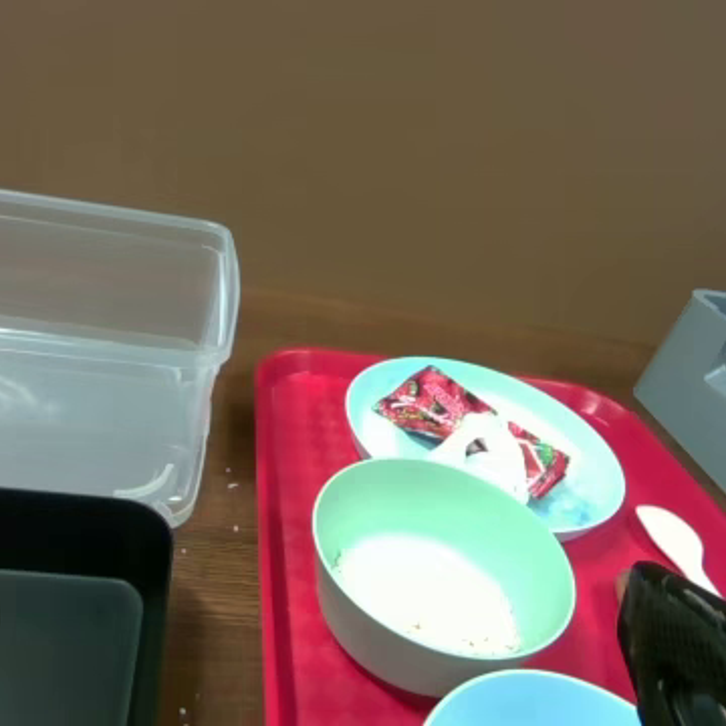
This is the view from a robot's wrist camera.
Is the mint bowl @ (x=444, y=575) located on the left relative to the gripper in this image? Return a boolean.
False
Along the gripper's forward direction, how far do the fingertips have left to the mint bowl @ (x=444, y=575) in cm? Just the number.
18.2
